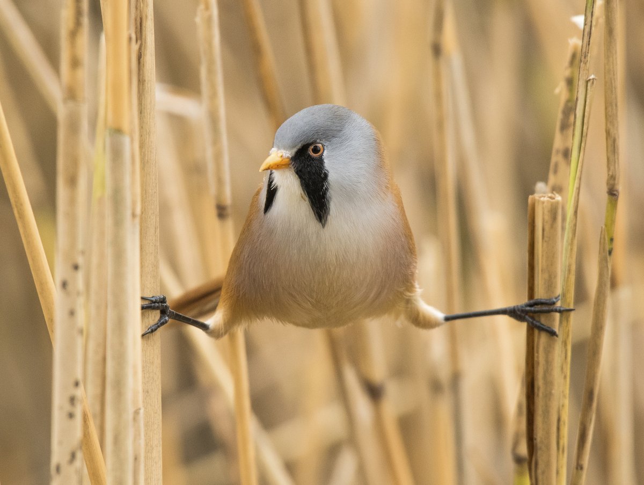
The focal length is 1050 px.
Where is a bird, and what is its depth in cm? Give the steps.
Pixel: (324, 240)
Edges: (144, 298), (556, 298)
Size in the image = 556 − 144 = 412 px
Real size ≈ 11.8 cm
Depth = focal length × real size / size in the image = 1050 × 11.8 / 412 = 30.1 cm
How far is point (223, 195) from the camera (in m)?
0.314
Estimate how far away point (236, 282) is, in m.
0.315
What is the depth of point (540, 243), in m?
0.284
